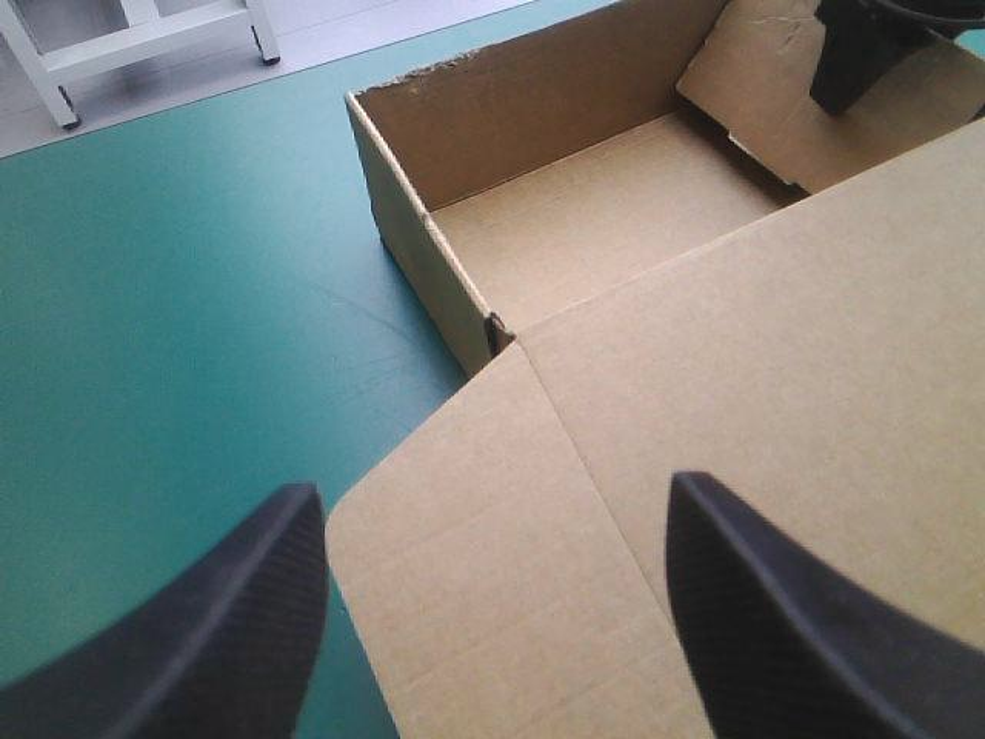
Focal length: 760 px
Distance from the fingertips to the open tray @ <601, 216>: 37 cm.
